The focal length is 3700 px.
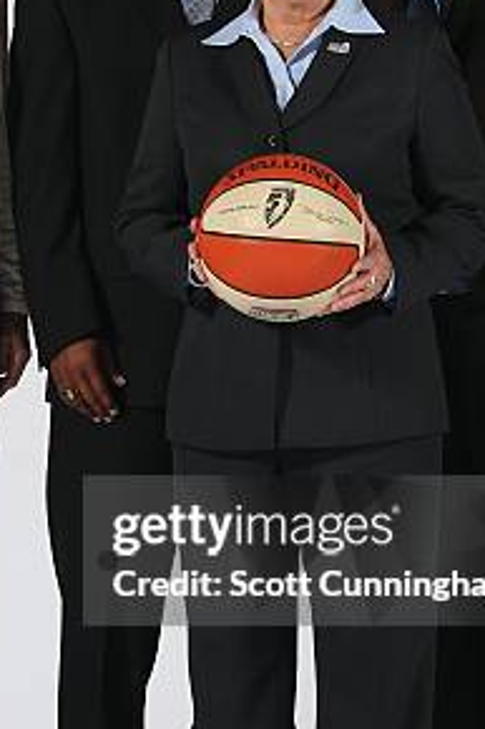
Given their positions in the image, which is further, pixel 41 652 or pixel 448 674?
pixel 41 652

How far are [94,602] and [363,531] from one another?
0.53 metres

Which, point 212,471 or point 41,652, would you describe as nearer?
point 212,471

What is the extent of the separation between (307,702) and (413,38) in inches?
78.9

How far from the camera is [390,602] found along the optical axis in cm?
479

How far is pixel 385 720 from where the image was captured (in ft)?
15.7

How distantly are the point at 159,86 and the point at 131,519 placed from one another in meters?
0.62

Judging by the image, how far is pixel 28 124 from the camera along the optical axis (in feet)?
16.5

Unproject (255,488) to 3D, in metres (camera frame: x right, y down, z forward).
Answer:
(0.02, 0.16, 4.76)

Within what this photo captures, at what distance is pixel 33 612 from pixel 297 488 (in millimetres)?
1903

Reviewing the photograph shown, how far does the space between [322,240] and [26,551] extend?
2175 mm

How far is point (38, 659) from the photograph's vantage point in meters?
6.56

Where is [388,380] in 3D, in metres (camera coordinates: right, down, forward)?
(0.19, 0.02, 4.71)

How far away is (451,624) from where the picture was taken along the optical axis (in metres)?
5.16

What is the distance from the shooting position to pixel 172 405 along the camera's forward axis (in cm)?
480

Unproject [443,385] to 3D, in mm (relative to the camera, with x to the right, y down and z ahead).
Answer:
(262, 28, 4813)

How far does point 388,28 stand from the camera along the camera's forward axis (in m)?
4.79

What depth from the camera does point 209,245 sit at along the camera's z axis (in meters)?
4.61

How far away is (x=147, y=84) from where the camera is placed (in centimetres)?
505

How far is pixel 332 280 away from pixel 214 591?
0.49 m

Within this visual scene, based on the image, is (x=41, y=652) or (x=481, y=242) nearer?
(x=481, y=242)
